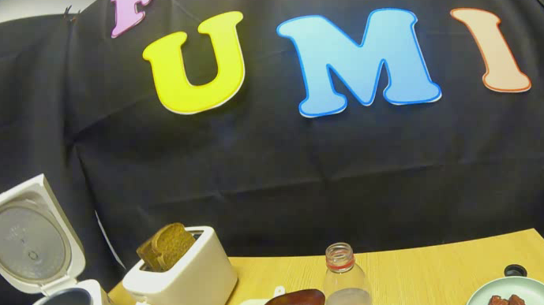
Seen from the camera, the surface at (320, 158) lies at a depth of 60 cm.
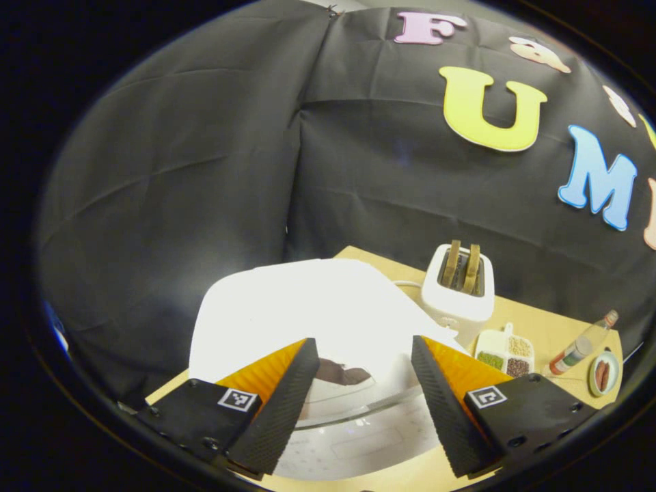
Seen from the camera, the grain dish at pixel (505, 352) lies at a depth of 32 cm.
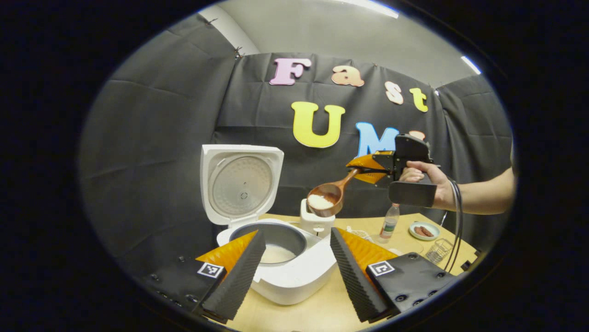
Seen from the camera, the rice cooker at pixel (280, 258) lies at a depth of 41 cm.
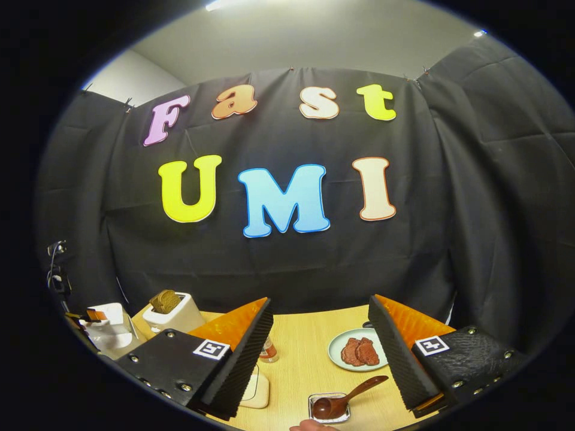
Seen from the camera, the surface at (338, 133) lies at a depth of 75 cm.
